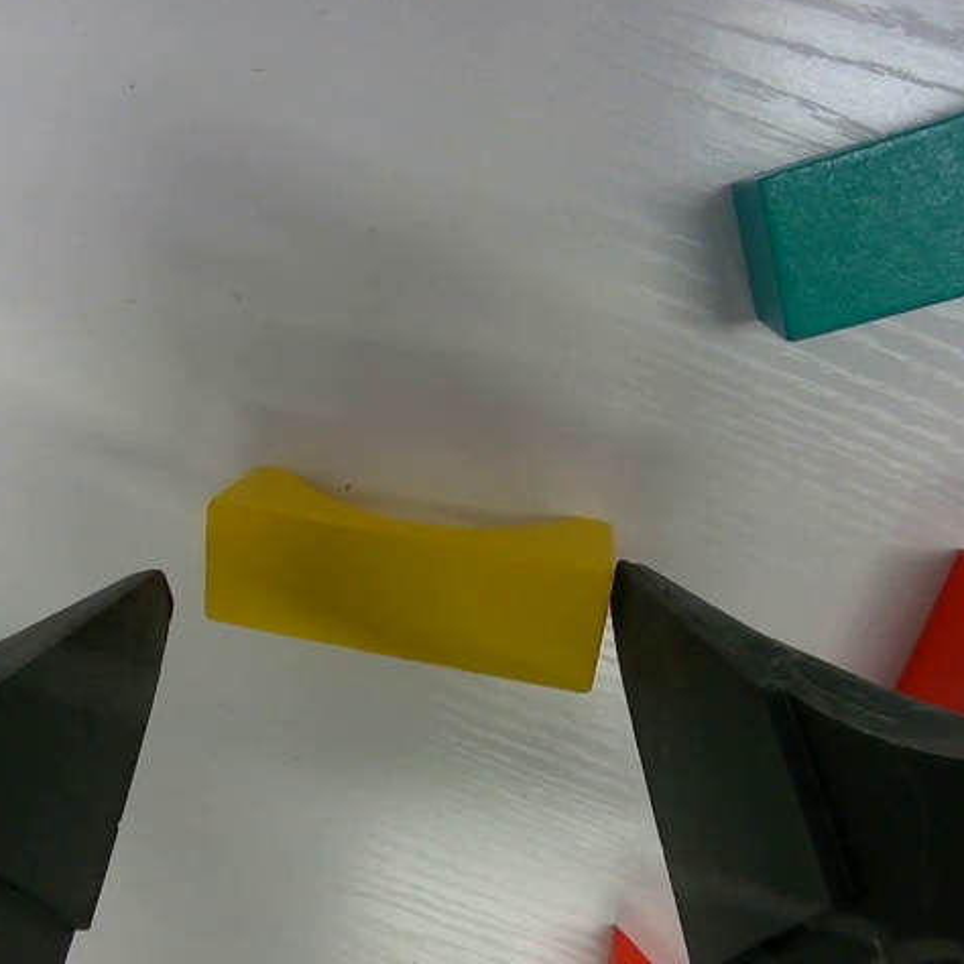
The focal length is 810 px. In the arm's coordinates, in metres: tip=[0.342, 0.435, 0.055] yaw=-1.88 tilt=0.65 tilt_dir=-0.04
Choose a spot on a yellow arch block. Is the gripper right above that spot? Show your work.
Yellow arch block: at (306, 566)
Where the gripper would land: (388, 585)
Error right in the picture ≈ -0.016 m
Error up in the picture ≈ 0.003 m
Picture right, in the arm's axes = (cos(yaw), sin(yaw)) = (cos(-1.88), sin(-1.88)) = (-0.304, -0.953)
Picture up, in the arm's axes = (-sin(yaw), cos(yaw)) = (0.953, -0.304)
Move = error right * picture right + error up * picture up = -0.016 * (-0.304, -0.953) + 0.003 * (0.953, -0.304) = (0.008, 0.014) m
Target = tip + move = (0.342, 0.435) + (0.008, 0.014) = (0.350, 0.449) m
Distance to move = sqrt(0.008^2 + 0.014^2) = 0.016 m
Lined up (within 0.02 m)? 0.016 < 0.02, so yes
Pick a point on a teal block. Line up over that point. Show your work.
Teal block: at (934, 212)
Where the gripper would land: (388, 585)
Error right in the picture ≈ 0.081 m
Error up in the picture ≈ 0.063 m
Picture right, in the arm's axes = (cos(yaw), sin(yaw)) = (cos(-1.88), sin(-1.88)) = (-0.304, -0.953)
Picture up, in the arm's axes = (-sin(yaw), cos(yaw)) = (0.953, -0.304)
Move = error right * picture right + error up * picture up = 0.081 * (-0.304, -0.953) + 0.063 * (0.953, -0.304) = (0.035, -0.096) m
Target = tip + move = (0.342, 0.435) + (0.035, -0.096) = (0.377, 0.339) m
Distance to move = sqrt(0.035^2 + (-0.096)^2) = 0.102 m
Already lined up (within 0.02 m)? 0.102 >= 0.02, so no
